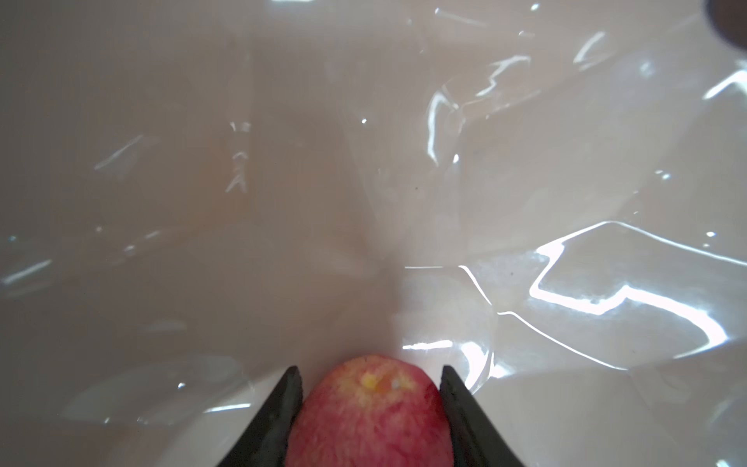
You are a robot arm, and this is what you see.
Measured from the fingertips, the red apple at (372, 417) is 2.4 centimeters away.
